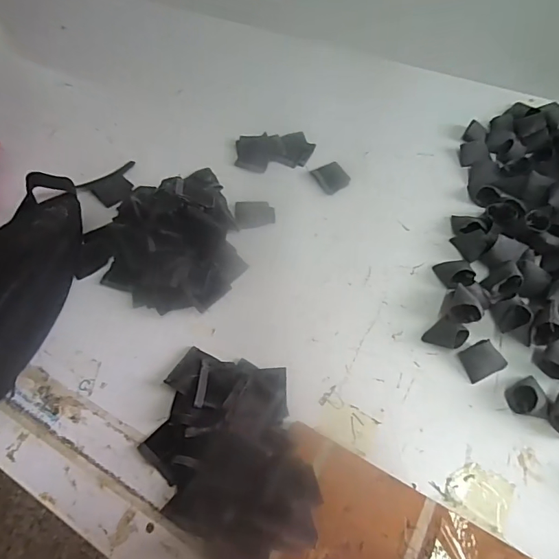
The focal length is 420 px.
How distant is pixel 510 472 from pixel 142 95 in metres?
0.826

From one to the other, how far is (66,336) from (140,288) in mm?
102

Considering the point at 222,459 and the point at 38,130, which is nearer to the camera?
the point at 222,459

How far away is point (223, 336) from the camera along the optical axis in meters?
0.492

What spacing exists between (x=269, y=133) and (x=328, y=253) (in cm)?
25.9

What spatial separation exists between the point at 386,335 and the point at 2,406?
431mm

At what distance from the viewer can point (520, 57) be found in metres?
1.194

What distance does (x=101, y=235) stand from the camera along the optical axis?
57.9cm

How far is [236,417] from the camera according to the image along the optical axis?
420mm

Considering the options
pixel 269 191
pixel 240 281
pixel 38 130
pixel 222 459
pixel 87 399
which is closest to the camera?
pixel 222 459

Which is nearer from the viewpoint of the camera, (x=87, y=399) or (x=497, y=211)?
(x=87, y=399)

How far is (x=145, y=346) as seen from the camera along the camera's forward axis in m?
0.487

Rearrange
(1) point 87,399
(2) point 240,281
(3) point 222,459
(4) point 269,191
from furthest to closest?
(4) point 269,191 > (2) point 240,281 > (1) point 87,399 > (3) point 222,459

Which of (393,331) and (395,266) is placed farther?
(395,266)

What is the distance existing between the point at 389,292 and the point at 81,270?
0.396 meters

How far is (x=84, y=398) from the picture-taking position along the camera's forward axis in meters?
0.459

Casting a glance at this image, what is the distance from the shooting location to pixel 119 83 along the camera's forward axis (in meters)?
0.835

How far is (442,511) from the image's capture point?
0.371 meters

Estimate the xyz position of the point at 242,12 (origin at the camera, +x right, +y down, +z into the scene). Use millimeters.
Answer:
(-125, -909, 1432)

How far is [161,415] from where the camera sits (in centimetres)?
44.0

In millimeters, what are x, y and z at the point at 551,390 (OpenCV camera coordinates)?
(278, 113, 429)

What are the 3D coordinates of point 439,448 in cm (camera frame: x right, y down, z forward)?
(15.8, 16.6, 41.3)

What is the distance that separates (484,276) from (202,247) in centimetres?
34.9
